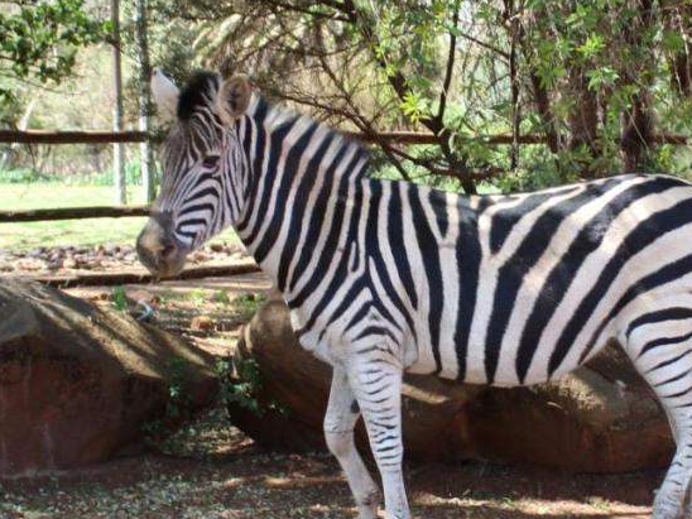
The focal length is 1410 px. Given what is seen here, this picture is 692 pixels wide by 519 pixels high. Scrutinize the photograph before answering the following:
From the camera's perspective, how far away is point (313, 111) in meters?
10.5

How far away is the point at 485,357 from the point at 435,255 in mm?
533

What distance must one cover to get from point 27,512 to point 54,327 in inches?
37.7

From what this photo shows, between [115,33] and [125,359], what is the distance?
136 inches

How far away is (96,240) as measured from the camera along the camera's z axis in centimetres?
1924

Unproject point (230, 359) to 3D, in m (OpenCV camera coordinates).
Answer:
(-0.65, 0.57, 8.04)

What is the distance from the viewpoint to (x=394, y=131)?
43.3 feet

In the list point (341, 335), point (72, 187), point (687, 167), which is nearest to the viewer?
point (341, 335)

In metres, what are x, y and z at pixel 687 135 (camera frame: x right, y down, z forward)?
(2.41, -0.88, 9.86)

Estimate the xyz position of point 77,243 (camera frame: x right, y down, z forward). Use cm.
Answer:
(-357, -22, 1897)

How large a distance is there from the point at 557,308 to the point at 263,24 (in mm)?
5116

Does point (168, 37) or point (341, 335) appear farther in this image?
point (168, 37)

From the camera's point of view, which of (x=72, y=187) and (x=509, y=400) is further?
(x=72, y=187)

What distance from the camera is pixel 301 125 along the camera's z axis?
6709mm

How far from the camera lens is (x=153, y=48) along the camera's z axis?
11.2 m

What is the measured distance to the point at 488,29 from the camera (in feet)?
23.4

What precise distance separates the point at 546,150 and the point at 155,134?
350cm

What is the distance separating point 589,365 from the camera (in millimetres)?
7543

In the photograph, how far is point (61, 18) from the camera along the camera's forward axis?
901 centimetres

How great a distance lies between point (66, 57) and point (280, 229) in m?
3.47

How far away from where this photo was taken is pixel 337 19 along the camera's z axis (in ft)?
34.6

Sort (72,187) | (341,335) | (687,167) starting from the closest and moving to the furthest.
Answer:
1. (341,335)
2. (687,167)
3. (72,187)

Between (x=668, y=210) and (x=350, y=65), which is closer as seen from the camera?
(x=668, y=210)
